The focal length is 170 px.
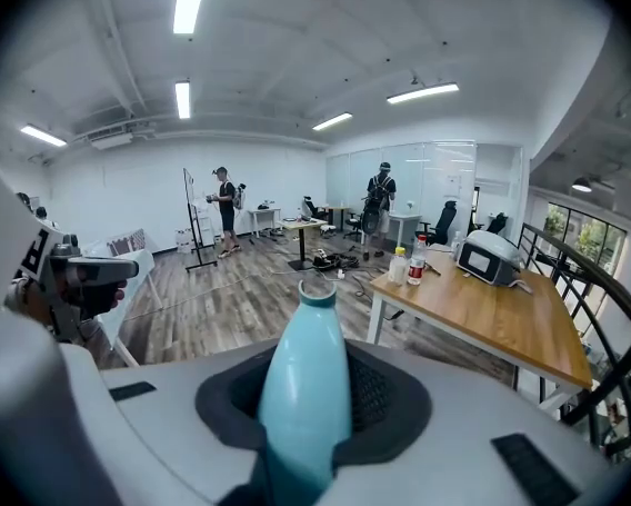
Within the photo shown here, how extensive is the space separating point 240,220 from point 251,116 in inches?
110.88

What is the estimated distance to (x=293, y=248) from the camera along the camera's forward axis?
3708 millimetres

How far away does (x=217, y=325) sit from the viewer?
4.916 feet

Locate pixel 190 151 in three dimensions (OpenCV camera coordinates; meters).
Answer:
(-3.250, -2.630, 3.430)

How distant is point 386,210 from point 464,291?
265.9 cm

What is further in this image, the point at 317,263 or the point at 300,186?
the point at 300,186

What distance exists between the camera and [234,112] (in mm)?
3213

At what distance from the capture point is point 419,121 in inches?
113.12

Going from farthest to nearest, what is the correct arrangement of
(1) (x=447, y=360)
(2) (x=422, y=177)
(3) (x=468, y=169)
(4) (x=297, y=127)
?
(4) (x=297, y=127)
(2) (x=422, y=177)
(3) (x=468, y=169)
(1) (x=447, y=360)

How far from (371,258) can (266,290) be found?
6.514ft

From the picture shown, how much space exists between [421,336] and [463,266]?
841 millimetres

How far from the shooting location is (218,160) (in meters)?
3.887

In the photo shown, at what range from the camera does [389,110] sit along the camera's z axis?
327.2 centimetres

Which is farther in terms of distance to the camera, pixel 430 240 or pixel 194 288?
pixel 430 240

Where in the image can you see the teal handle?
(303, 402)

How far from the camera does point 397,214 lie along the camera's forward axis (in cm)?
339.0

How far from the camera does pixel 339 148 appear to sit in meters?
4.959

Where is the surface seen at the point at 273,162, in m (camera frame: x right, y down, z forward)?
(-1.278, -2.745, 4.730)
